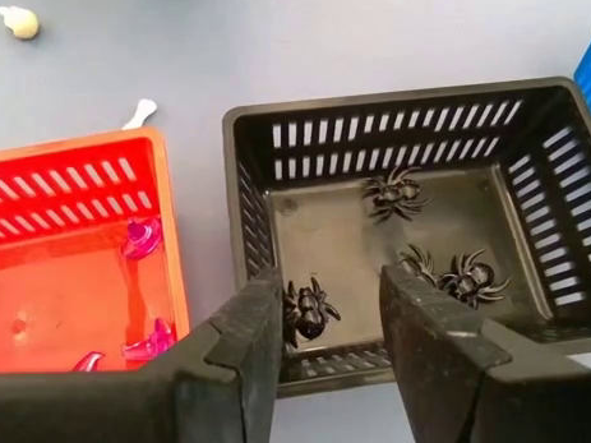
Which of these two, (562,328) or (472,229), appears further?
(472,229)

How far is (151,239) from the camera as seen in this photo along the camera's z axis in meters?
0.199

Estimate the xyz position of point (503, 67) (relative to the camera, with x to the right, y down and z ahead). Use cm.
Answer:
(12.6, -9.4, 25.2)

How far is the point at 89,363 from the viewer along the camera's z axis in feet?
0.590

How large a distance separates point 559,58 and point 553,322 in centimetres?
16.7

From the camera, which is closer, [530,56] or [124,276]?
[124,276]

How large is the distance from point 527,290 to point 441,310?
151 millimetres

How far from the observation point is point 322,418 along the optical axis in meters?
0.179

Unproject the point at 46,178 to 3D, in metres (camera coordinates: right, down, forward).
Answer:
(-0.103, -0.018, 0.168)

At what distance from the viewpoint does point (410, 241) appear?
0.209m

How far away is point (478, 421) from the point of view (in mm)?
60

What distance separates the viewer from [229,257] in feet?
0.666

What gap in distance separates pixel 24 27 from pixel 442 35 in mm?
252

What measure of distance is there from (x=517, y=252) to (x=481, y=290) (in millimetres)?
30

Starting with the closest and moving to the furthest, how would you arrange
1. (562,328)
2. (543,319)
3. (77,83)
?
1. (562,328)
2. (543,319)
3. (77,83)

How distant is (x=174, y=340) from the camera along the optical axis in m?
0.184

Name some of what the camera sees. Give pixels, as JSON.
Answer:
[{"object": "black tray", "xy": [264, 217]}]

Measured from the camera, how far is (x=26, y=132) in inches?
8.79
